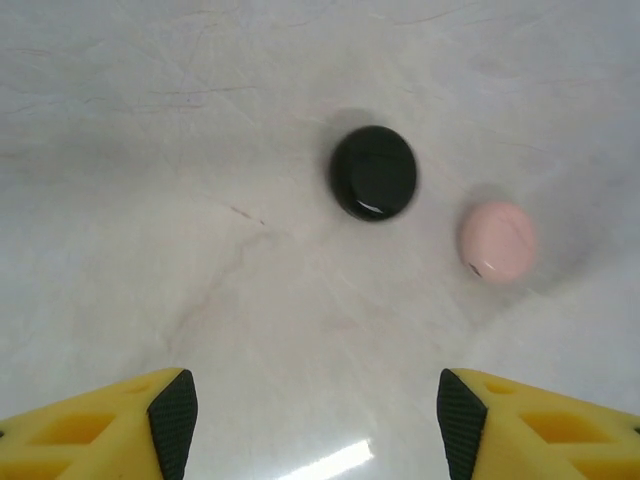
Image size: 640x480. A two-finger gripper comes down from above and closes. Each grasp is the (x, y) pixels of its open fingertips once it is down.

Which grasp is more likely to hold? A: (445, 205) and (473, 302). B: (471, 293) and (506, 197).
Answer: B

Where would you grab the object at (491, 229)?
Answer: [[486, 186], [493, 299]]

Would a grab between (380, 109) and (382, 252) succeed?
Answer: Yes

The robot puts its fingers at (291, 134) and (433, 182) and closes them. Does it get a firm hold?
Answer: Yes

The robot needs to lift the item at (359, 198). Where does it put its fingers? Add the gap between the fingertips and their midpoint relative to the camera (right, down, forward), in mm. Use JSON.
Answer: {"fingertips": [[343, 113], [387, 240]], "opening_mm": 71, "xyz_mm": [27, -33, 208]}

